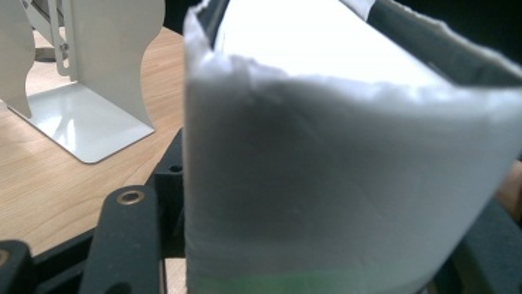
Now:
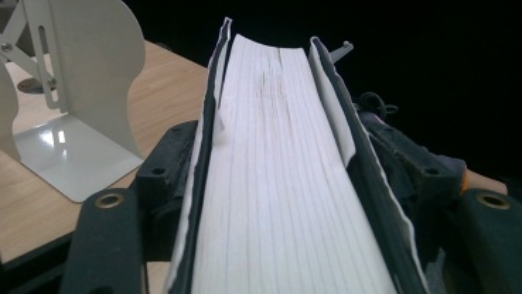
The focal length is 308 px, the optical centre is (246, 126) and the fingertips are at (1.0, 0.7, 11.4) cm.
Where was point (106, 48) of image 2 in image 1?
[124, 10]
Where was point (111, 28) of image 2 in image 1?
out of view
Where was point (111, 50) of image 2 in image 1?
[128, 11]
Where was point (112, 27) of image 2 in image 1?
out of view
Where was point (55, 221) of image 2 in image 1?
[65, 179]
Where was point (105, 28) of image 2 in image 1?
out of view
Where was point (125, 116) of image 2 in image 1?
[137, 85]
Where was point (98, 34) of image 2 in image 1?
out of view
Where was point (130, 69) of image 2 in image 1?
[147, 32]
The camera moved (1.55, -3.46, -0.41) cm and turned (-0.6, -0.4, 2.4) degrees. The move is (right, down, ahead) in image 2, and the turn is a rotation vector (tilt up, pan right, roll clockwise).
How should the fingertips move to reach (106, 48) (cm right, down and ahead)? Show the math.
Match in image 1: (124, 10)
Lens distortion: small
Corrected for the turn = (124, 10) rotated by (0.6, 0.4, -2.4) degrees = (121, 12)
Shift in y = 12 - 48 = -36 px
Pixels from centre = 12 - 126 = -114 px
Depth = (focal length * move down - pixels from centre * move ahead) / shift = (308 * (-3.46) - (-114) * (-0.41)) / (-36) = (-1065.68 - 46.74) / (-36) = -1112.42 / (-36) = 30.9 cm
Right of the camera = (x - centre x) * depth / focal length = (106 - 246) * 30.9 / 308 = -14.0 cm
Down from the camera = (y - centre y) * depth / focal length = (48 - 126) * 30.9 / 308 = -7.8 cm
From the fingertips = (right, down, depth) - fingertips = (-14.0, -7.8, 30.9) - (1.0, 0.7, 11.4) = (-15.0, -8.5, 19.5) cm
Would closing now pinch that exact spot? no
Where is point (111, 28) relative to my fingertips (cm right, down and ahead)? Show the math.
Match in image 1: out of view, so can't triangulate
Depth ≈ 28.7 cm
Right of the camera = (x - centre x) * depth / focal length = (111 - 246) * 28.7 / 308 = -12.6 cm
Down from the camera = (y - centre y) * depth / focal length = (28 - 126) * 28.7 / 308 = -9.1 cm
From the fingertips = (right, down, depth) - fingertips = (-12.6, -9.1, 28.7) - (1.0, 0.7, 11.4) = (-13.6, -9.8, 17.3) cm
Would closing now pinch that exact spot? no
